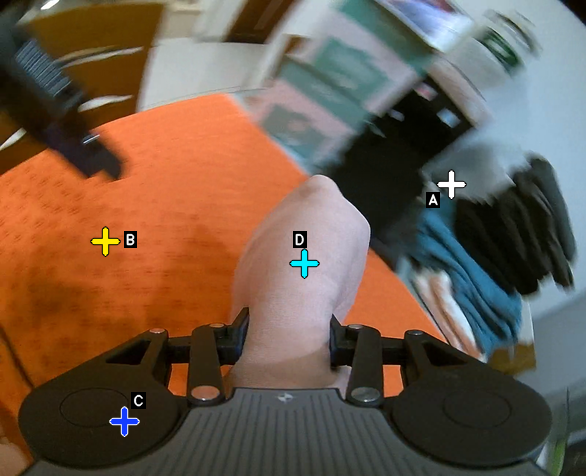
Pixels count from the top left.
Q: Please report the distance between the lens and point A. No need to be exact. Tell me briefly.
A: Its depth is about 74 centimetres.
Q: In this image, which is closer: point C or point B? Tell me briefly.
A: Point C is closest.
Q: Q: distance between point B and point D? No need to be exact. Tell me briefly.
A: Around 24 centimetres, point to point.
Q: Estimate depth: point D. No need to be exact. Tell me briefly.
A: The camera is 13 centimetres from point D.
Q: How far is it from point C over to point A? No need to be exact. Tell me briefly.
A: Roughly 93 centimetres.
